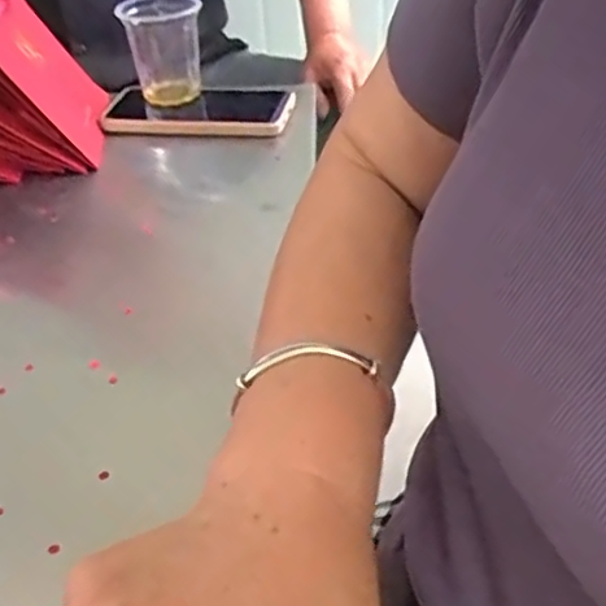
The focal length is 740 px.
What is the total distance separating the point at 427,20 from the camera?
316 millimetres

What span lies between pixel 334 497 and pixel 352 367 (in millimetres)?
58

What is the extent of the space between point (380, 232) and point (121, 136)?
0.42 m

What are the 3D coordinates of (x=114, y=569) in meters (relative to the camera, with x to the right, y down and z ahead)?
(-0.053, 0.075, 0.203)

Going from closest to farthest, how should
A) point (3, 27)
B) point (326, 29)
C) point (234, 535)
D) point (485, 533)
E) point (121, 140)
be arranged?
point (234, 535) < point (485, 533) < point (3, 27) < point (121, 140) < point (326, 29)

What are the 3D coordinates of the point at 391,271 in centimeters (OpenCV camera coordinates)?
(3.5, -1.2, 29.8)

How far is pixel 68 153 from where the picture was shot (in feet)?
2.00

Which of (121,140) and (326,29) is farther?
(326,29)

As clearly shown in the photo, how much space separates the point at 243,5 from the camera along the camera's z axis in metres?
1.86

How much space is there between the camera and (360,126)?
1.121 feet

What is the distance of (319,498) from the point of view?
0.708 ft

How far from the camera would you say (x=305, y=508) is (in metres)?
0.21

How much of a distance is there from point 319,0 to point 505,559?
97.2 cm

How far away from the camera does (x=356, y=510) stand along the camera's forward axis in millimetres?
223

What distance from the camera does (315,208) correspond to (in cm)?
34.5

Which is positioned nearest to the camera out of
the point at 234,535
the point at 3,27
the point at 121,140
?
the point at 234,535

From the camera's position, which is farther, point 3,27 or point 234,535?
point 3,27

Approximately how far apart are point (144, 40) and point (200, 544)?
1.923ft

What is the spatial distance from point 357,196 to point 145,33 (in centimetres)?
44.3

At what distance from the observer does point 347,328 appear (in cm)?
28.6

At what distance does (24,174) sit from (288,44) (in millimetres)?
1534

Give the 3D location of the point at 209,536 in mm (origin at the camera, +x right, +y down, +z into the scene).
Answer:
(-27, 67, 208)

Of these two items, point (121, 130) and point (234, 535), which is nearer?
point (234, 535)
